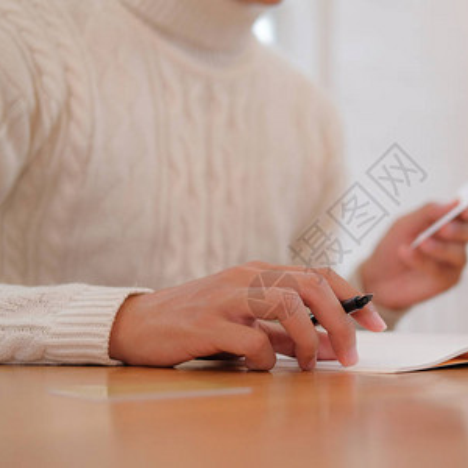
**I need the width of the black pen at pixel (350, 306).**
0.4 in

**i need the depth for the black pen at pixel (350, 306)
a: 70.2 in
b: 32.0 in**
b: 32.0 in

